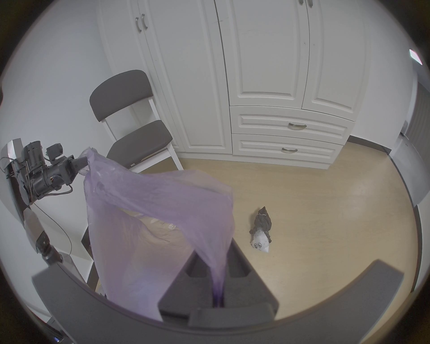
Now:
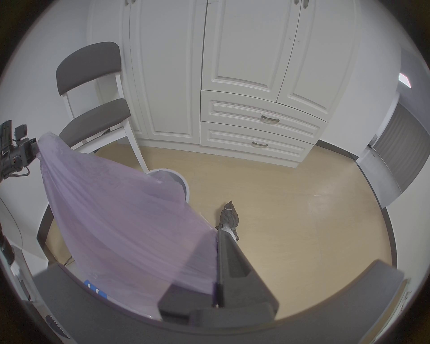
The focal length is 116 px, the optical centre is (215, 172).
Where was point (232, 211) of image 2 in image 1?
[266, 216]
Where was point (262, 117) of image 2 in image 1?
[289, 124]
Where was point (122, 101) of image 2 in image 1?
[159, 123]
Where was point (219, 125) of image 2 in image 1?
[249, 135]
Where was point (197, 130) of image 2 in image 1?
[229, 141]
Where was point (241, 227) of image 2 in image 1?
[273, 230]
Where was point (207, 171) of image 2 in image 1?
[241, 179]
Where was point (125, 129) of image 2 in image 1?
[169, 150]
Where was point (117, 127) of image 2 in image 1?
[162, 150]
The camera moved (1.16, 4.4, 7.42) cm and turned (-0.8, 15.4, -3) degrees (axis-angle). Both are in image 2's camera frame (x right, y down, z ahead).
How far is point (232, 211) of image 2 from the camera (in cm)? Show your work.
Same point in image 1: (266, 216)
Lens distortion: too large to triangulate
Depth: about 49.2 cm
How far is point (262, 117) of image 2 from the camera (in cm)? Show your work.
Same point in image 1: (289, 124)
Lens distortion: too large to triangulate
Depth: about 58.7 cm
